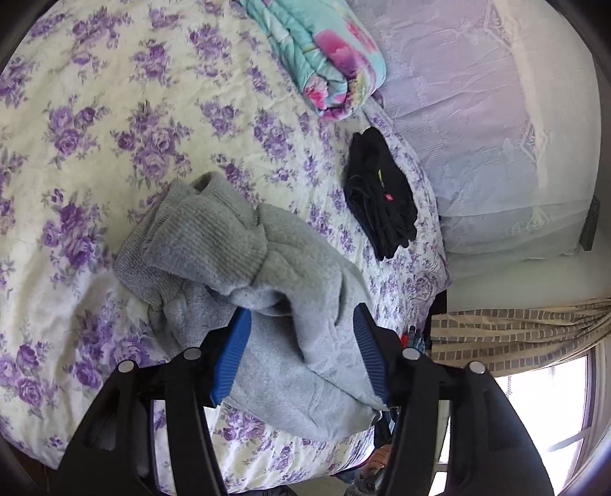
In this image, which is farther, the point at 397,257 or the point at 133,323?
the point at 397,257

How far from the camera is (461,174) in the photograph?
0.693m

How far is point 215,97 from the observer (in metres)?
0.200

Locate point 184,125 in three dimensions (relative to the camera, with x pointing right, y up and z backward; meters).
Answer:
(-0.107, 0.114, -0.172)

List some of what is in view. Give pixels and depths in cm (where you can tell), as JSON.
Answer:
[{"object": "floral bed cover", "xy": [115, 115]}, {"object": "lilac pillow", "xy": [477, 126], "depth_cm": 55.3}, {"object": "curtain", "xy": [516, 328]}, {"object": "folded black garment", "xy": [378, 198], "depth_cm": 44.9}]

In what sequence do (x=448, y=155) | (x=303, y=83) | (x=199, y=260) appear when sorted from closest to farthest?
1. (x=199, y=260)
2. (x=303, y=83)
3. (x=448, y=155)

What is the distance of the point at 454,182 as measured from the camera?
28.66 inches

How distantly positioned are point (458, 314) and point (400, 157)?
0.731 meters

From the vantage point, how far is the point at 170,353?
0.136m

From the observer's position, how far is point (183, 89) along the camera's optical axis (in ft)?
0.547

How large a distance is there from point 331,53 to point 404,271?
2.594ft

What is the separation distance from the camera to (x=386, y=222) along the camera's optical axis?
0.496 m

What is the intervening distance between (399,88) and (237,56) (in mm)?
604

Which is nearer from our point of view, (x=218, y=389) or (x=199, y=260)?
(x=218, y=389)

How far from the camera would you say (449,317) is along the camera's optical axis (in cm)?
87.4

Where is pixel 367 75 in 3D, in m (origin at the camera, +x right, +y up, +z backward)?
(0.129, 0.349, -0.358)

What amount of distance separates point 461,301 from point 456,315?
25.0 cm

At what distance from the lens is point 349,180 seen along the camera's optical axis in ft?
1.466
